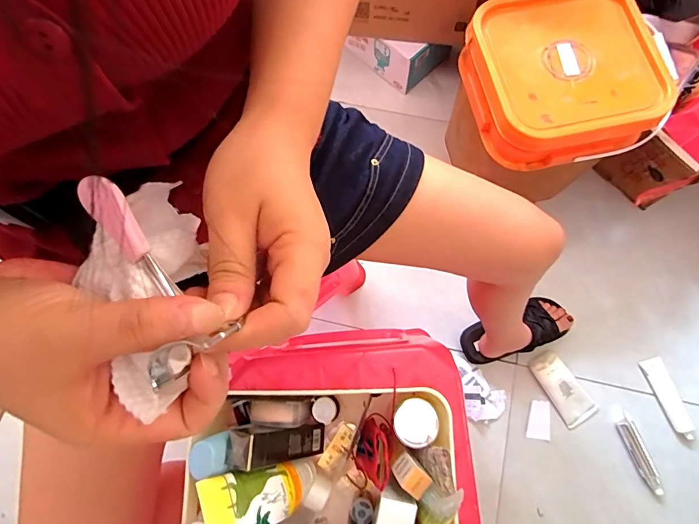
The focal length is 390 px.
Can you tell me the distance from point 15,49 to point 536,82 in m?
0.74

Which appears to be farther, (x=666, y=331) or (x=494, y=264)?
(x=666, y=331)

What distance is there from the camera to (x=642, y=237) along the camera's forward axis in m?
0.98

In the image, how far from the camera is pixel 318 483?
408 mm

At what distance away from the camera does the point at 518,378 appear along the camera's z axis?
2.914 feet

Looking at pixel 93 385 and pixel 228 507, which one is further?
pixel 228 507

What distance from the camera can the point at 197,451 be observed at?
0.35m

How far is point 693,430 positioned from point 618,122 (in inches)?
27.65

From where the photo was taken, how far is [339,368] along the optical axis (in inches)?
18.28

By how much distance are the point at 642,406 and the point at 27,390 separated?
1100mm

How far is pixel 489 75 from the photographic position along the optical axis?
0.69 m

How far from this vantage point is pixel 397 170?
0.43 meters

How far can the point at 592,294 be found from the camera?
95.9 centimetres

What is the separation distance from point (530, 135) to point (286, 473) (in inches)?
23.92

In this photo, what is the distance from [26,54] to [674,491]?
122.2 cm

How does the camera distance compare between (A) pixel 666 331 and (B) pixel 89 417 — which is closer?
(B) pixel 89 417

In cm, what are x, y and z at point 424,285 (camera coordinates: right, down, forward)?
(18.1, 5.7, 94.8)

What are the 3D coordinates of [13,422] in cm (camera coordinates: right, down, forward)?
(-77.6, 37.1, 92.4)

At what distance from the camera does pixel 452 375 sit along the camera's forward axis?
1.519ft

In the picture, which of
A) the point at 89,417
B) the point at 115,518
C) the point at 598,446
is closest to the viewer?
the point at 89,417

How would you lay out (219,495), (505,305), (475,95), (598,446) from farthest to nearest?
(598,446) → (475,95) → (505,305) → (219,495)

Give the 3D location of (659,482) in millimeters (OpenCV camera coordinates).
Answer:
(665, 473, 834)

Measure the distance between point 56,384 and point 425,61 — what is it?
3.555 feet
